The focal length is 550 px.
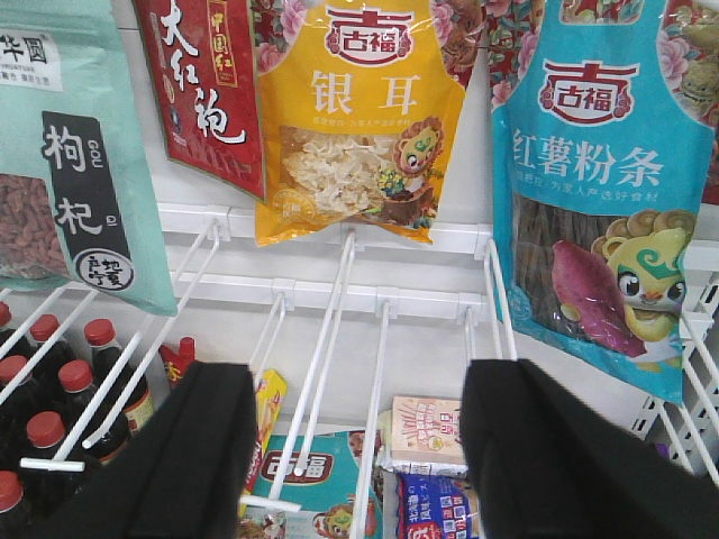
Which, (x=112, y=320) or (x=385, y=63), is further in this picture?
(x=112, y=320)

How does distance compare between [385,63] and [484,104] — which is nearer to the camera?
[385,63]

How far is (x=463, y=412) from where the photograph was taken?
0.368 feet

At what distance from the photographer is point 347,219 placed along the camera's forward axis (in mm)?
539

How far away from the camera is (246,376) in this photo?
0.364ft

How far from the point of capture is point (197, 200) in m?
0.599

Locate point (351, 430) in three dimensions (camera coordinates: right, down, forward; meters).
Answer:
(-0.007, 0.254, 0.793)

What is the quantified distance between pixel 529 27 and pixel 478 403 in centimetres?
41.1

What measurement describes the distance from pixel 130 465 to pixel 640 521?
7.0cm

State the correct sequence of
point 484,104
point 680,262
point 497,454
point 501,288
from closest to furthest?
point 497,454 → point 680,262 → point 484,104 → point 501,288

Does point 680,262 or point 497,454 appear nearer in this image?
point 497,454

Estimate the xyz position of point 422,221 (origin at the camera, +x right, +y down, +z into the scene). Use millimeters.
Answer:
(66, -31, 542)

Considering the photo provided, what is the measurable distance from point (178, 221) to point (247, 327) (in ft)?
0.594

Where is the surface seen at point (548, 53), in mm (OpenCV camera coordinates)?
(149, -155, 431)

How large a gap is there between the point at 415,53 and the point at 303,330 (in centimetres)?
39.7

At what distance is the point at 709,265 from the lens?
558 mm

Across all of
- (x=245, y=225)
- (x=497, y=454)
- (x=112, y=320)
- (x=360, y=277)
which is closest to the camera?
(x=497, y=454)

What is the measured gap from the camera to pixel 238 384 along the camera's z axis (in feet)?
0.352

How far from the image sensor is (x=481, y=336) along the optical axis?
674 millimetres

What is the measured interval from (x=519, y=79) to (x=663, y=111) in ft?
0.384

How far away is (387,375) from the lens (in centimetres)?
74.4

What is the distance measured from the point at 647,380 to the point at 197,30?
0.479m

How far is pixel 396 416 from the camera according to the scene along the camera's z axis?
2.408 feet
